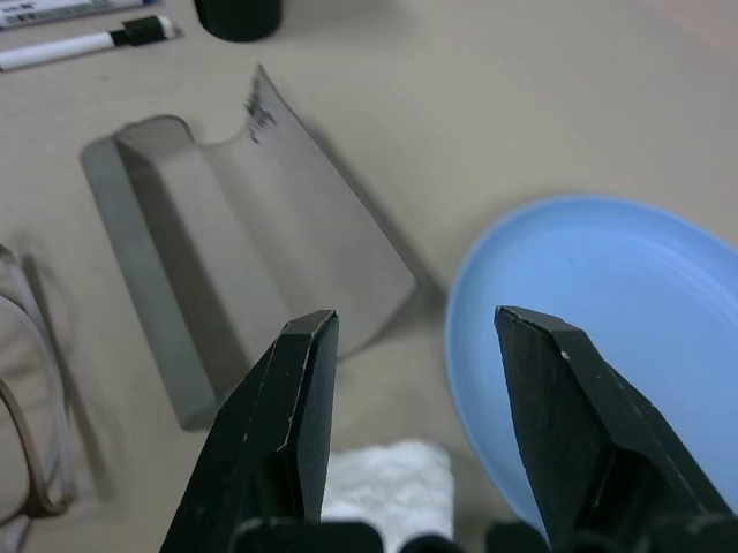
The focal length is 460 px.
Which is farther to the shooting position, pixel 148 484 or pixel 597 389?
pixel 148 484

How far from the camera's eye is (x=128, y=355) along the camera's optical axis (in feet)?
0.686

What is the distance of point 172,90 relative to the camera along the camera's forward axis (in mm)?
287

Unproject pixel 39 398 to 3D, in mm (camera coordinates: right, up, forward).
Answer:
(-142, -52, 196)

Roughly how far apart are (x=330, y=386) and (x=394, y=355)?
135 millimetres

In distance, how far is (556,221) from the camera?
0.854 ft

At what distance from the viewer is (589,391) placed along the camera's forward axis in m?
0.068

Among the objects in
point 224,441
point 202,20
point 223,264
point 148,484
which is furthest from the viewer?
point 202,20

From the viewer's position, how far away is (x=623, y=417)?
6.5 centimetres

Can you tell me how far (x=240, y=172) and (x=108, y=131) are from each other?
8.6cm

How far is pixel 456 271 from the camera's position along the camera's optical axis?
0.251m

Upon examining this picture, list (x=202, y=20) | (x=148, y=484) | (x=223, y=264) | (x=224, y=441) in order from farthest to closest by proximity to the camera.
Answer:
(x=202, y=20)
(x=223, y=264)
(x=148, y=484)
(x=224, y=441)

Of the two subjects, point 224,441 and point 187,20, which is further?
point 187,20

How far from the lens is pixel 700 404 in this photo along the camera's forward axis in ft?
0.763

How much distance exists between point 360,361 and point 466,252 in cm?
9.0

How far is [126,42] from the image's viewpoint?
0.294 meters

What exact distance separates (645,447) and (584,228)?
23.0 cm

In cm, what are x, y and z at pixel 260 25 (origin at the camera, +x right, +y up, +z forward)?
(-7.0, 16.8, 29.9)

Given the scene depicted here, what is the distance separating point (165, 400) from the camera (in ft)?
0.660

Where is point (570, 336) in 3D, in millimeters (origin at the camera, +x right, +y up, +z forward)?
(36, -10, 79)

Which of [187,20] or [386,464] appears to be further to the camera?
[187,20]

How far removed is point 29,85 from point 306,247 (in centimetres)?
20.3
